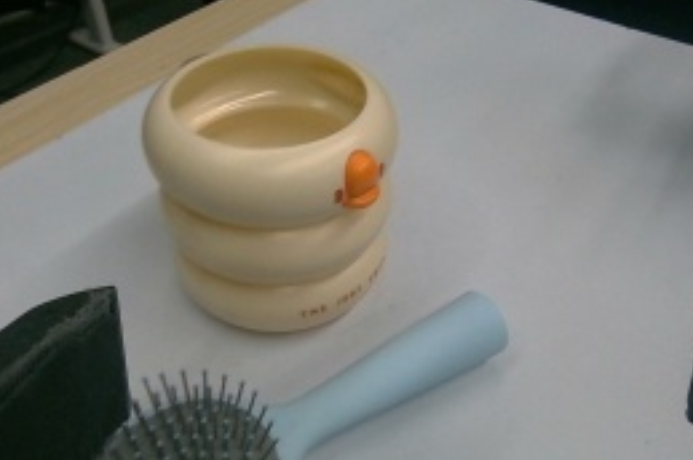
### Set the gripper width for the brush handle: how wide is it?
0.023 metres

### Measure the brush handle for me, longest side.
0.106 metres

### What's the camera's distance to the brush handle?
0.249 metres

